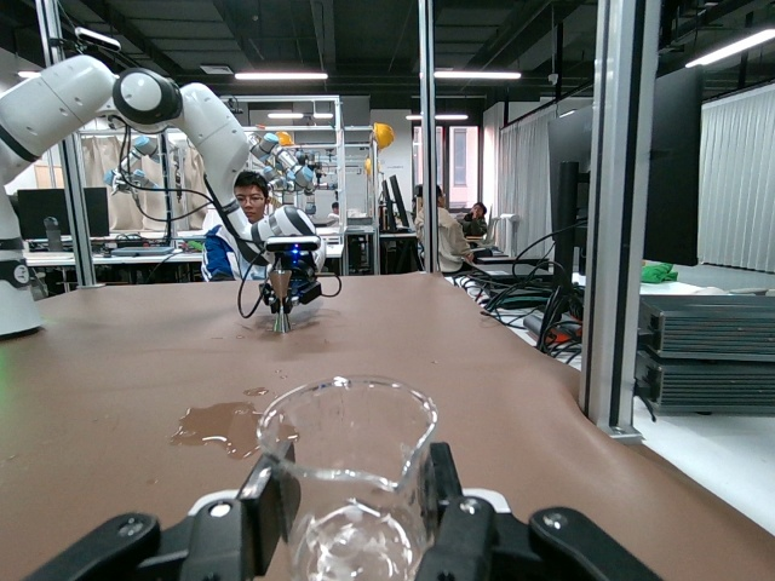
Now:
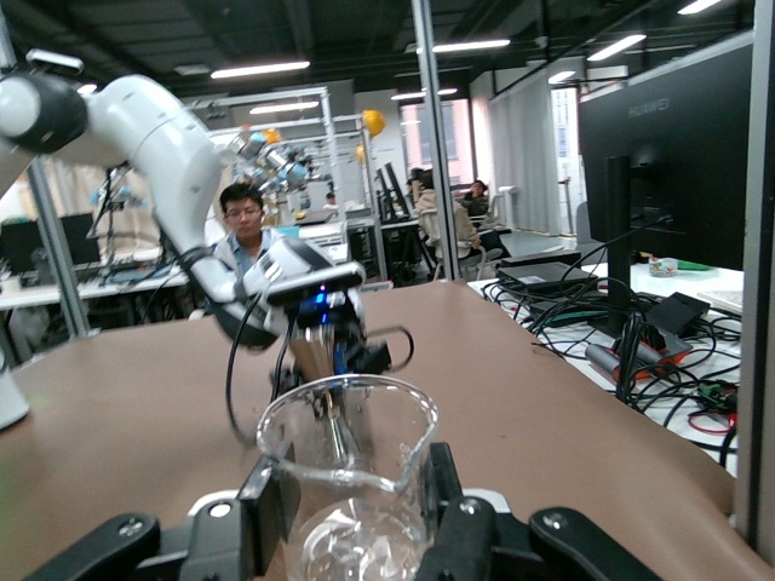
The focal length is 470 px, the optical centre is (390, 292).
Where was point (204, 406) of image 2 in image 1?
[193, 333]
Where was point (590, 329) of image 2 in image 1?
[533, 309]
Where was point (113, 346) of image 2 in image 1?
[116, 294]
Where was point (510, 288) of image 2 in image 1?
[477, 278]
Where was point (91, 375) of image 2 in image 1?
[96, 310]
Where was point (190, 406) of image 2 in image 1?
[182, 332]
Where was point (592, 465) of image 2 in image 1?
[497, 379]
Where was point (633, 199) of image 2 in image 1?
[582, 202]
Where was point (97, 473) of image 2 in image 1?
[100, 363]
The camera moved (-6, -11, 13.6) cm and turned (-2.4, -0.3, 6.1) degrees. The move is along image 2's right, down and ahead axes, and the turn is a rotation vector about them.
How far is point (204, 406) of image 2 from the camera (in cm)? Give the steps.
Same point in image 1: (193, 333)
Lens distortion: small
Without the rotation = (193, 333) rotated by (2.4, 0.3, -6.1) degrees = (201, 334)
Parallax in y = 334 - 406 = -72 px
Pixels from centre = 334 - 292 = 42 px
Depth = (focal length × move down - pixels from centre × move ahead) / parallax = (470 × (-11) - 42 × 13.6) / (-72) = (-5170 - 571.2) / (-72) = -5741.2 / (-72) = 79.7 cm
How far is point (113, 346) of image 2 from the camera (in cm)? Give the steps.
Same point in image 1: (116, 294)
Lens distortion: small
Without the rotation = (116, 294) rotated by (2.4, 0.3, -6.1) degrees = (120, 303)
Parallax in y = 303 - 346 = -43 px
Pixels from centre = 303 - 292 = 11 px
Depth = (focal length × move down - pixels from centre × move ahead) / parallax = (470 × (-11) - 11 × 13.6) / (-43) = (-5170 - 149.6) / (-43) = -5319.6 / (-43) = 123.7 cm
